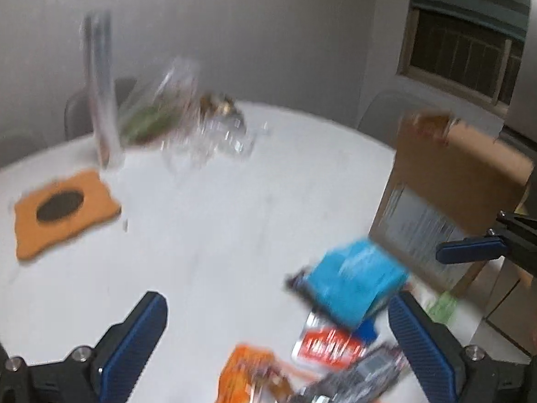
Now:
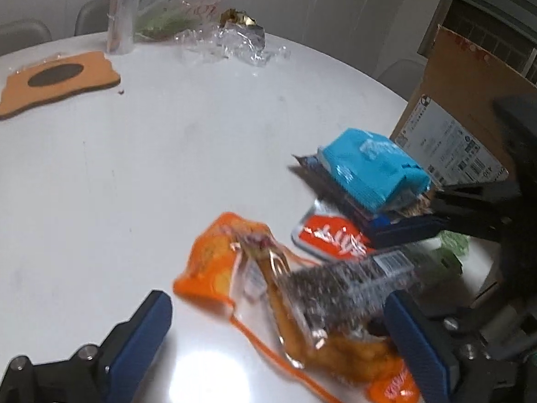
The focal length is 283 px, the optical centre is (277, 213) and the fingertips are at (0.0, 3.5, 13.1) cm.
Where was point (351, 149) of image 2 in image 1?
[331, 274]
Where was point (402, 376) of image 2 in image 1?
out of view
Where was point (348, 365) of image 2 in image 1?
out of view
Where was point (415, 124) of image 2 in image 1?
[394, 209]
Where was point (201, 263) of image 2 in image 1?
[226, 396]
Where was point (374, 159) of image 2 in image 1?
[350, 282]
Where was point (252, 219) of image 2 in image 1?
[260, 345]
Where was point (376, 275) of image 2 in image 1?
[358, 381]
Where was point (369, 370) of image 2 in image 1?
out of view
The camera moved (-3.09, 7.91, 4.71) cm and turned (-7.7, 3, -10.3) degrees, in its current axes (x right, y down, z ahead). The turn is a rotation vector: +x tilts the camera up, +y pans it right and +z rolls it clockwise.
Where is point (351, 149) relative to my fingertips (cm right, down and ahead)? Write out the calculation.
Match in image 1: (331, 274)
Lens distortion: small
Without the rotation = (331, 274) rotated by (7.7, -3, 10.3) degrees = (307, 242)
Disparity in y = 242 - 149 = 93 px
Pixels from centre = 242 - 213 = 29 px
Depth = (focal length · move down - pixels from centre · move ahead) / disparity = (283 · 7.91 - 29 · 4.71) / 93 = (2238.53 - 136.59) / 93 = 2101.94 / 93 = 22.6 cm
Right of the camera ≈ 6.1 cm
Down from the camera ≈ -5.4 cm
Offset = (right, down, depth) - fingertips = (6.1, -5.4, 22.6) - (0.0, 3.5, 13.1) = (6.1, -8.9, 9.5) cm
Between the fingers? no
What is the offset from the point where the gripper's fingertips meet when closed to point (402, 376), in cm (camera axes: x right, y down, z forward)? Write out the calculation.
Match in image 1: out of view, so can't triangulate
Depth ≈ 13.9 cm
Right of the camera ≈ 7.6 cm
Down from the camera ≈ 9.9 cm
Offset = (right, down, depth) - fingertips = (7.6, 9.9, 13.9) - (0.0, 3.5, 13.1) = (7.6, 6.4, 0.8) cm
Between the fingers? no
